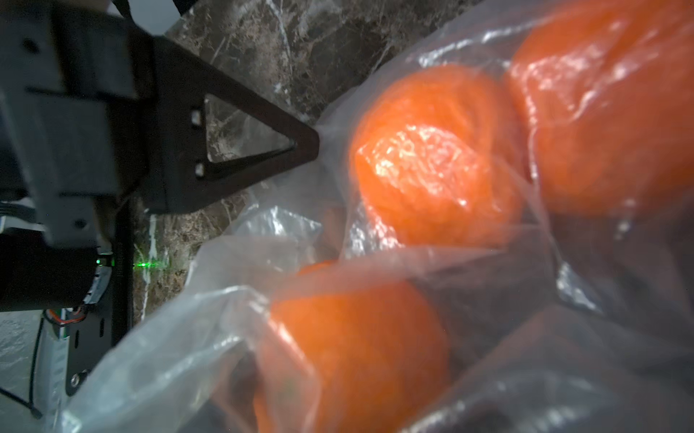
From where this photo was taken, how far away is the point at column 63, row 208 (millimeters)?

Around 74 millimeters

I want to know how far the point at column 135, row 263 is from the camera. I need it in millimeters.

Around 235 millimeters

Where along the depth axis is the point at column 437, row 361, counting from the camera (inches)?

Around 3.5 inches

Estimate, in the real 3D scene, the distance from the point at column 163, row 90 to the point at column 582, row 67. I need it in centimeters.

Around 13.6 centimeters

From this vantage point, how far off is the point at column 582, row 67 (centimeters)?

Around 6.7 centimeters

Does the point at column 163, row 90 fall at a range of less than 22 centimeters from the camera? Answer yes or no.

Yes

